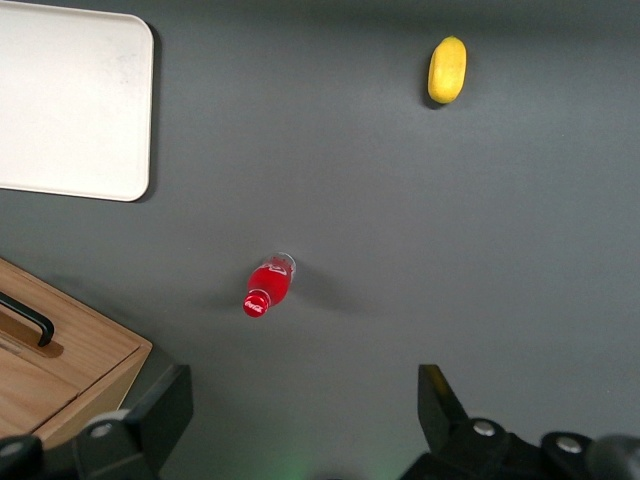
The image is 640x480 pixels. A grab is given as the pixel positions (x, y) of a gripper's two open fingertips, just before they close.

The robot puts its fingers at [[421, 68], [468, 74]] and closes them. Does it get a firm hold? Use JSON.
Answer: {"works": true}

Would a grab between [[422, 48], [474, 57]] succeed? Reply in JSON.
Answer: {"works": true}

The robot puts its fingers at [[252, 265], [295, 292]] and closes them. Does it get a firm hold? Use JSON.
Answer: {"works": false, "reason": "misses"}

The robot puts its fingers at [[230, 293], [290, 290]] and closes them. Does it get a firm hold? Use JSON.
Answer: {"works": true}

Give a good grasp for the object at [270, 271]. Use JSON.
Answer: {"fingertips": [[243, 279], [285, 306]]}

